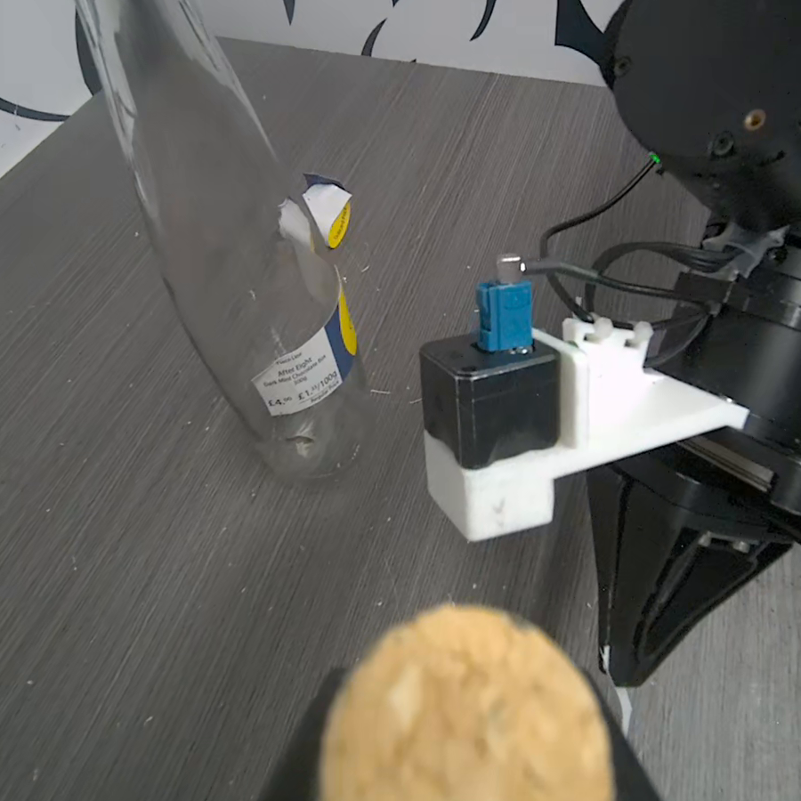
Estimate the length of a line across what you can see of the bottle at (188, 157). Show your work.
Physical size: about 4.9 cm
Opposite edges: (134, 181), (261, 127)
Apparent size = sqrt((261 - 134)^2 + (181 - 127)^2) = 138 px
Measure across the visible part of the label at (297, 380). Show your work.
Physical size: about 5.6 cm
Opposite edges: (268, 410), (352, 325)
Apparent size = sqrt((352 - 268)^2 + (410 - 325)^2) = 120 px
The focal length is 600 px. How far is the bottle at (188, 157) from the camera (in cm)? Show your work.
Depth = focal length * physical size / apparent size = 600 * 4.9 / 138 = 21.3 cm
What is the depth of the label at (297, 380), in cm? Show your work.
Depth = focal length * physical size / apparent size = 600 * 5.6 / 120 = 28.0 cm
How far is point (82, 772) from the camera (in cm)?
28.6
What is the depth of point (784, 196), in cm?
14.2
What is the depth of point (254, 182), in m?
0.23
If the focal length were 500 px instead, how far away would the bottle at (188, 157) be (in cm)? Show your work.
Depth = focal length * physical size / apparent size = 500 * 4.9 / 138 = 17.8 cm
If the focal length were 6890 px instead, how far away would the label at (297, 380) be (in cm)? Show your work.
Depth = focal length * physical size / apparent size = 6890 * 5.6 / 120 = 321.5 cm
